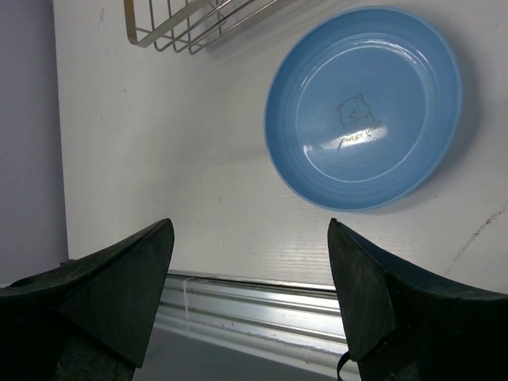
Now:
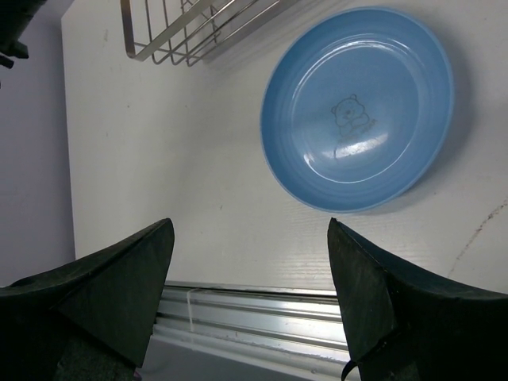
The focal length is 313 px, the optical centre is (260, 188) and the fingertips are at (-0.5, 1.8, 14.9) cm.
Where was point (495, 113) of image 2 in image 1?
[500, 120]
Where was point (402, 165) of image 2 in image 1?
[405, 167]
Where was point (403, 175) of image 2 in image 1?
[406, 177]
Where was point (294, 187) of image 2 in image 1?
[295, 183]
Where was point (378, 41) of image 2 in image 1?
[386, 41]
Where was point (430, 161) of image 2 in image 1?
[435, 165]
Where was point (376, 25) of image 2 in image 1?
[384, 25]
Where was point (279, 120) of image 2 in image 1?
[283, 115]
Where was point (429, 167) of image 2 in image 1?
[434, 170]
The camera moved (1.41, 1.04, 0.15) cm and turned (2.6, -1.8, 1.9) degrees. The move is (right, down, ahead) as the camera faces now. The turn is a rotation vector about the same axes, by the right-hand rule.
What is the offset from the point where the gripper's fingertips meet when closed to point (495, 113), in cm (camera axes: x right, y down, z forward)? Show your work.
Match in image 1: (500, 120)
Lens distortion: small
With the camera's turn undone = (500, 120) rotated by (-2.6, 1.8, -1.9) degrees = (511, 125)
Parallax in x = 511 - 495 = 16 px
Pixels from centre = 511 - 260 = 251 px
Depth = (focal length × move right - pixels from centre × move ahead) / parallax = (313 × 1.41 - 251 × 0.15) / 16 = (441.33 - 37.65) / 16 = 403.68 / 16 = 25.2 cm
Right of the camera ≈ 19.2 cm
Down from the camera ≈ -6.1 cm
Offset = (right, down, depth) - fingertips = (19.2, -6.1, 25.2) - (-0.5, 1.8, 14.9) = (19.7, -7.9, 10.3) cm
Would closing now pinch that exact spot? no
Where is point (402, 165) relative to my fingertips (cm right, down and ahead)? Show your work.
Match in image 1: (405, 167)
Lens distortion: small
With the camera's turn undone = (405, 167) rotated by (-2.6, 1.8, -1.9) degrees = (416, 176)
Parallax in x = 416 - 402 = 14 px
Pixels from centre = 416 - 260 = 156 px
Depth = (focal length × move right - pixels from centre × move ahead) / parallax = (313 × 1.41 - 156 × 0.15) / 14 = (441.33 - 23.4) / 14 = 417.93 / 14 = 29.9 cm
Right of the camera = (x - centre x) × depth / focal length = (402 - 260) × 29.9 / 313 = 13.6 cm
Down from the camera = (y - centre y) × depth / focal length = (165 - 188) × 29.9 / 313 = -2.2 cm
Offset = (right, down, depth) - fingertips = (13.6, -2.2, 29.9) - (-0.5, 1.8, 14.9) = (14.1, -4.0, 15.0) cm
Would closing now pinch that exact spot? no
